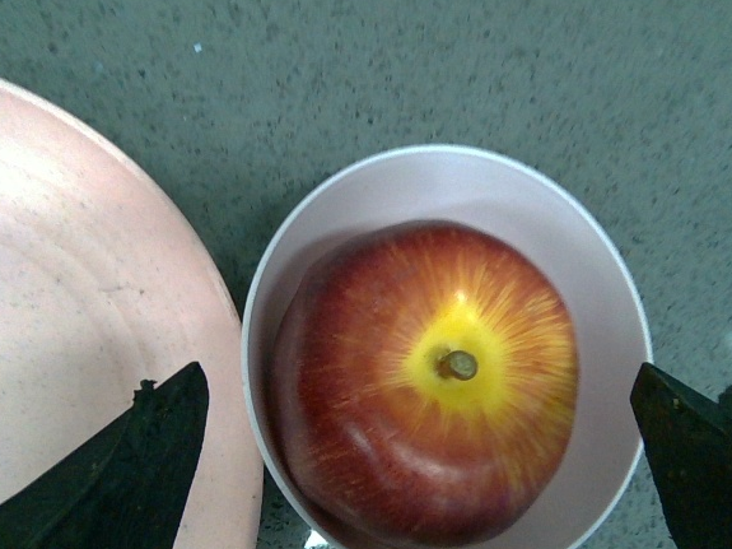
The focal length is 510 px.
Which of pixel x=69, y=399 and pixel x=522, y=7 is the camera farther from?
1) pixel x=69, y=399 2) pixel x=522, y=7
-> 2
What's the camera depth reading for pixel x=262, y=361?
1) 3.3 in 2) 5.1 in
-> 2
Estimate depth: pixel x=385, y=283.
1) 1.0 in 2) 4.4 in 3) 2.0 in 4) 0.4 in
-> 2
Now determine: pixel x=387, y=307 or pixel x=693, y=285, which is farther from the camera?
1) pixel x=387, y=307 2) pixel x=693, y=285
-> 2
